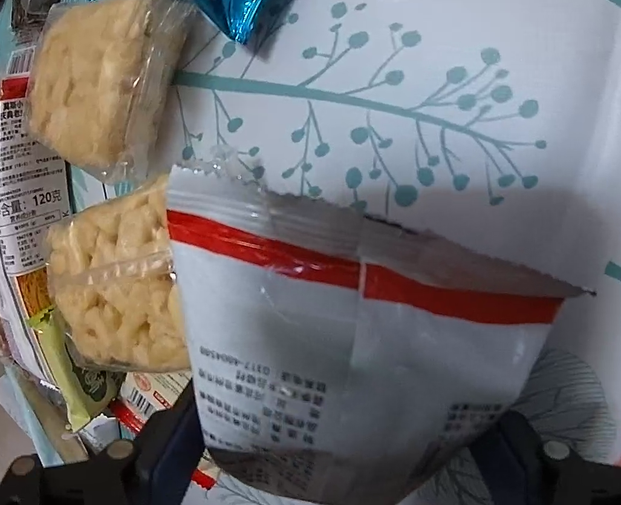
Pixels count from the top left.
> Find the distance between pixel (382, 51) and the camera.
9.3cm
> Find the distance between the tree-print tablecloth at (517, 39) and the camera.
7.8cm
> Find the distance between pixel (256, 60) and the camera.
10.6cm
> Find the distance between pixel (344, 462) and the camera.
7.3cm
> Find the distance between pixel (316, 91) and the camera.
10.3cm
